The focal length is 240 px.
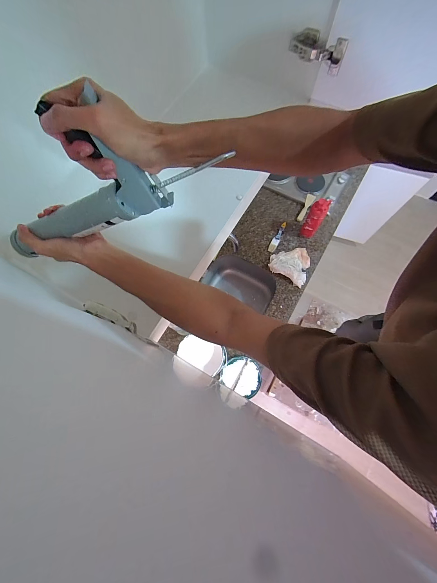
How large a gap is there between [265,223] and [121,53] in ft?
3.067

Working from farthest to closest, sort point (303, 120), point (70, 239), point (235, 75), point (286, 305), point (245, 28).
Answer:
point (286, 305), point (235, 75), point (245, 28), point (70, 239), point (303, 120)

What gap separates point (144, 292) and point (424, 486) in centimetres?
35.6

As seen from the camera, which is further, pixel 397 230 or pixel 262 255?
pixel 397 230

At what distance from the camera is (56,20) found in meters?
0.429

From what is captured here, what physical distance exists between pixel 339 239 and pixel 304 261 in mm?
1323

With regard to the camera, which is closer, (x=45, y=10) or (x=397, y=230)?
(x=45, y=10)

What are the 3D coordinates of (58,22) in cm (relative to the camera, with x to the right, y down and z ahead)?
(-28.2, -47.6, 43.0)

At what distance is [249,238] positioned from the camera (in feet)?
4.216

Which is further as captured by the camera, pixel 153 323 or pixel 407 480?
pixel 153 323

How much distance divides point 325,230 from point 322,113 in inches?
42.17

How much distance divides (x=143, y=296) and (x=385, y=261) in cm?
242.0

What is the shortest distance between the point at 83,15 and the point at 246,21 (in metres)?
0.310

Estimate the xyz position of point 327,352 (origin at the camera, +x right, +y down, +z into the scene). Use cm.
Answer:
(10.8, 6.0, 24.1)

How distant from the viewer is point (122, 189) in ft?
1.024

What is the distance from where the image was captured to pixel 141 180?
0.303 metres

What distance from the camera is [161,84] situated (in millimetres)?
597

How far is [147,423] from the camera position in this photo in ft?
1.691

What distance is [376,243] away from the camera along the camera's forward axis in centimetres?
218.6

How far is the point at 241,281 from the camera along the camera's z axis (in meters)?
1.446

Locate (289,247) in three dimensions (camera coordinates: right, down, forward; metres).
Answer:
(0.369, -0.229, 1.263)

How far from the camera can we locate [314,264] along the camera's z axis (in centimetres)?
121.2

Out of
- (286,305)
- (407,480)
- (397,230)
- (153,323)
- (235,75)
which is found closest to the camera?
(407,480)
